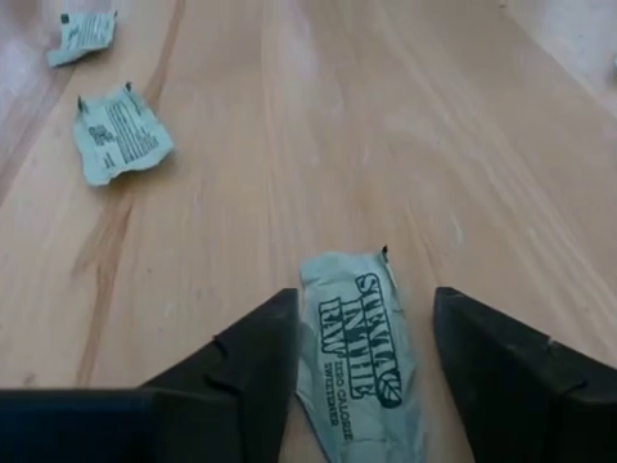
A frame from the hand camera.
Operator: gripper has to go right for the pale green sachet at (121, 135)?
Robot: no
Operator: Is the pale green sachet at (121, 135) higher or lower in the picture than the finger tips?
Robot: higher
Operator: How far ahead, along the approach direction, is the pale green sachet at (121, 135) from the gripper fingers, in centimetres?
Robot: 7.7 centimetres
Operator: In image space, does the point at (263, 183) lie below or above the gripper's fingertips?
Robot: above
